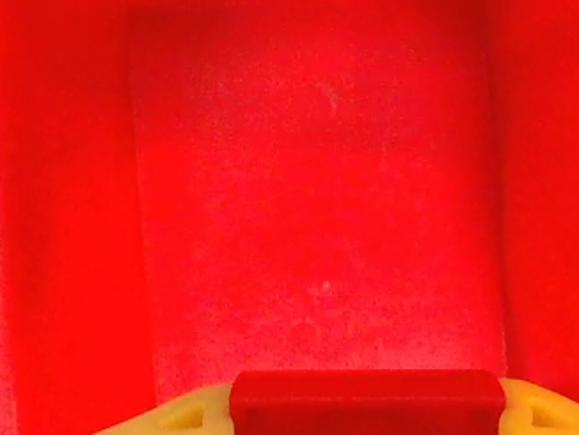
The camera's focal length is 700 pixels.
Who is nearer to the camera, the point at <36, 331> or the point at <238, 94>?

Pretty sure it's the point at <36, 331>.

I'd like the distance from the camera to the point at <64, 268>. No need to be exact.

Looks like 0.14 m.

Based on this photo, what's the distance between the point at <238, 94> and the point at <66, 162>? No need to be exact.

It's about 0.06 m.

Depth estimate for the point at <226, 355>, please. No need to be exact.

The camera is 0.20 m from the point at <226, 355>.

